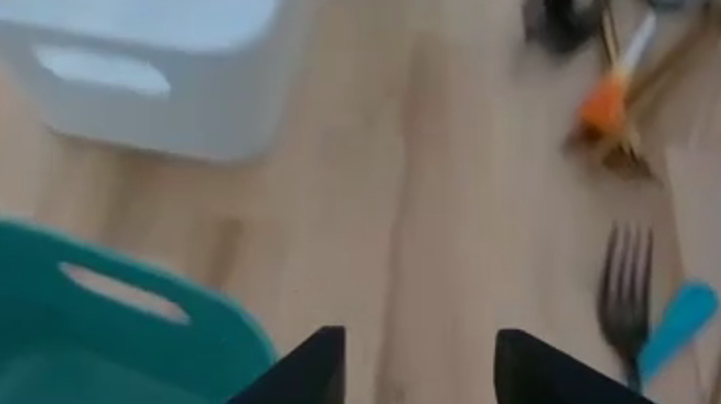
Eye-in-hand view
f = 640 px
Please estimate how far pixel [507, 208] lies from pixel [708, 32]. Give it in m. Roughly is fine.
0.19 m.
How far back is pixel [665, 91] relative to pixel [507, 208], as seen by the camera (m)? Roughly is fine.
0.05 m.
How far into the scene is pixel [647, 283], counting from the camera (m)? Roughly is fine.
0.29 m.
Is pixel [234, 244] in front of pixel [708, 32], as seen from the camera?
Yep.
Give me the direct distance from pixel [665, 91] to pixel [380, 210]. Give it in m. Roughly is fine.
0.19 m.
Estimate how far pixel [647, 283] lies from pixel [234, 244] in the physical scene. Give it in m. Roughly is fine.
0.19 m.
